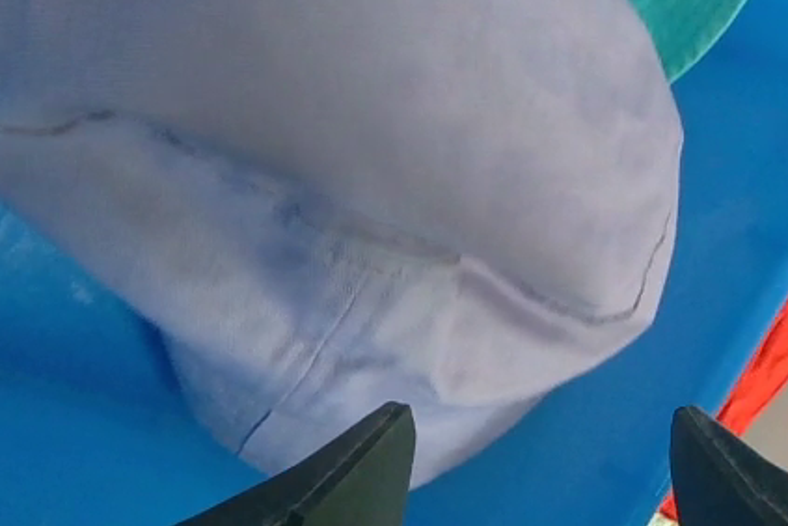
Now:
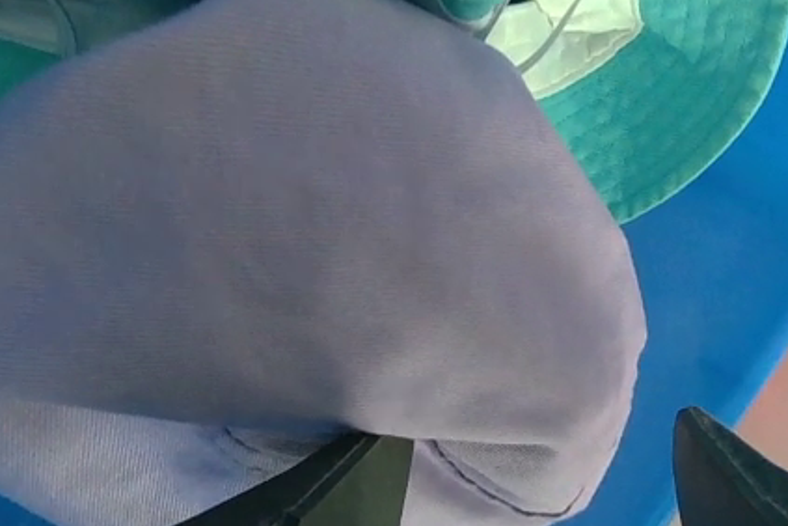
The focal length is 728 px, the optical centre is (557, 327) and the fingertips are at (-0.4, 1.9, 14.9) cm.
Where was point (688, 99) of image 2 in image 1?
out of view
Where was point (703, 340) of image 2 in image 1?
[749, 213]
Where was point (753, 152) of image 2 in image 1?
[786, 15]
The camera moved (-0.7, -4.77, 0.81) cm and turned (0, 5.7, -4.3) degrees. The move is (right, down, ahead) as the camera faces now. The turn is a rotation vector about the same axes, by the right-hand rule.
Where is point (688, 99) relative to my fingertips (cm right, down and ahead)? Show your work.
Match in image 1: out of view, so can't triangulate
Estimated depth ~ 23.6 cm
Right of the camera = (x - centre x) * depth / focal length = (688 - 557) * 23.6 / 728 = 4.2 cm
Down from the camera = (y - centre y) * depth / focal length = (99 - 327) * 23.6 / 728 = -7.4 cm
From the fingertips = (right, down, depth) - fingertips = (4.2, -7.4, 23.6) - (-0.4, 1.9, 14.9) = (4.6, -9.3, 8.7) cm
If I closed now, would that point be between the fingertips? no
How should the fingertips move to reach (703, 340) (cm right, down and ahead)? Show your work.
Match in image 1: (749, 213)
Lens distortion: small
Corrected for the turn = (749, 213) rotated by (0, -5.7, 4.3) degrees = (681, 227)
Shift in y = 227 - 340 = -113 px
Pixels from centre = 227 - 327 = -100 px
Depth = (focal length * move down - pixels from centre * move ahead) / shift = (728 * (-4.77) - (-100) * 0.81) / (-113) = (-3472.56 - (-81)) / (-113) = -3391.56 / (-113) = 30.0 cm
Right of the camera = (x - centre x) * depth / focal length = (703 - 557) * 30.0 / 728 = 6.0 cm
Down from the camera = (y - centre y) * depth / focal length = (340 - 327) * 30.0 / 728 = 0.5 cm
From the fingertips = (right, down, depth) - fingertips = (6.0, 0.5, 30.0) - (-0.4, 1.9, 14.9) = (6.4, -1.4, 15.1) cm
If I closed now, would that point be between the fingertips? no
